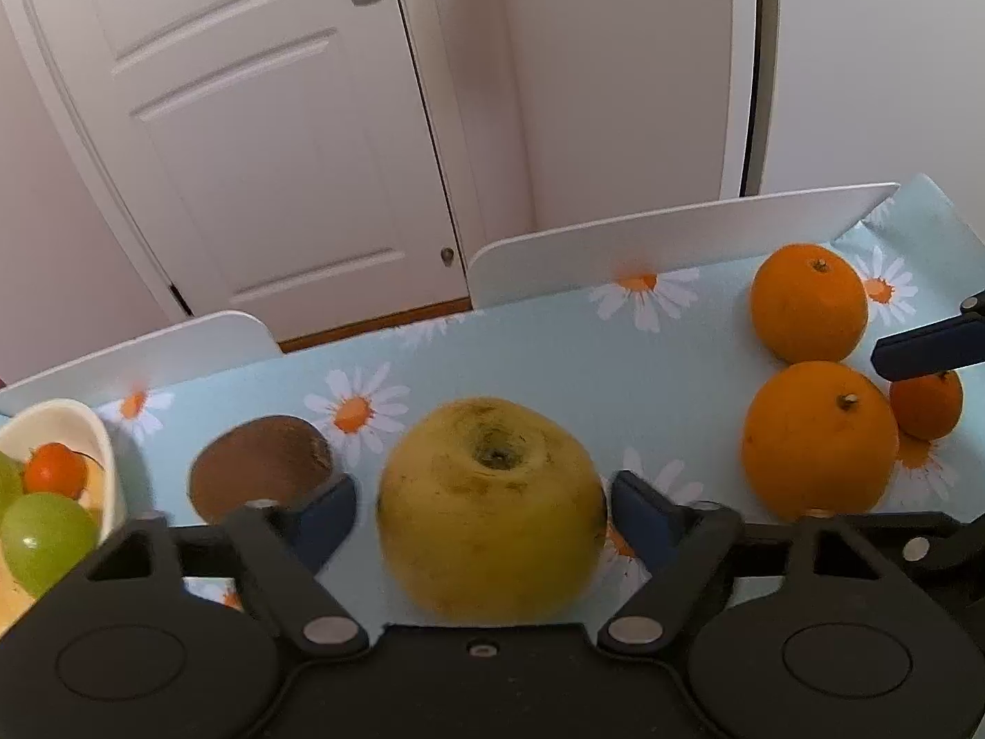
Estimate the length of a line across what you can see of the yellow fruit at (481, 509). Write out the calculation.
Physical size ~ 6.2 cm
Endpoints: (377, 512), (605, 507)
Apparent size = sqrt((605 - 377)**2 + (512 - 507)**2) = 228 px
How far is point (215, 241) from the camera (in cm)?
113.0
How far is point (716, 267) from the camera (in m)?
0.25
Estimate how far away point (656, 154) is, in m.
0.41
